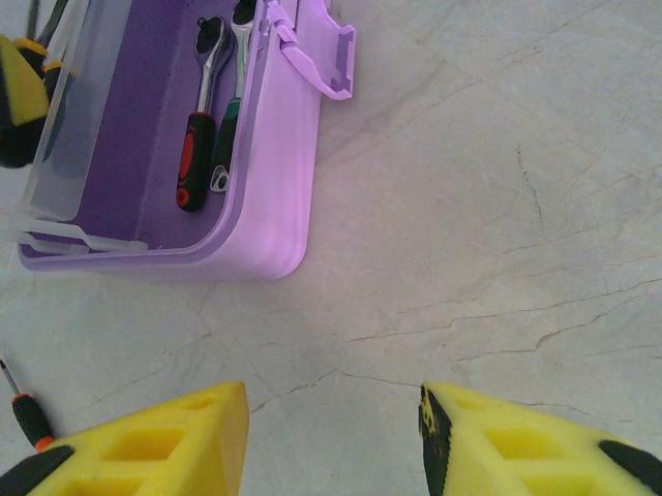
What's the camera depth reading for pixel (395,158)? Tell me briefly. The distance between the lens and pixel (395,158) is 8.4 in.
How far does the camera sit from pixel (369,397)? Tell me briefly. Along the camera's viewing axis, pixel (369,397) is 7.3 in out.
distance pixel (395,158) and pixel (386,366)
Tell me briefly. Straight-line distance, pixel (395,158) to pixel (386,366): 4.2 in.
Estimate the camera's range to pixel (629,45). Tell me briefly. In camera coordinates, pixel (629,45) has a depth of 7.0 in.
